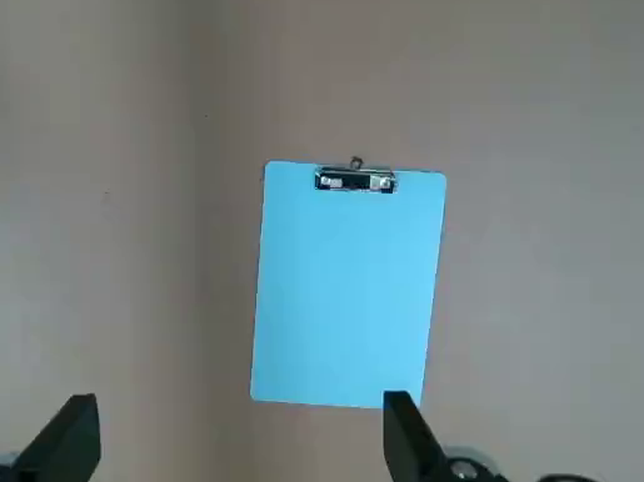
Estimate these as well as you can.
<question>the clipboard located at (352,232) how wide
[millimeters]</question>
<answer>224 mm, roughly.</answer>
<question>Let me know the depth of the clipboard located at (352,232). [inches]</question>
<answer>The camera is 23.6 in from the clipboard located at (352,232).</answer>
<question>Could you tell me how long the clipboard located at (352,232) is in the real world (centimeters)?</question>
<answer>Probably 32.1 cm.</answer>
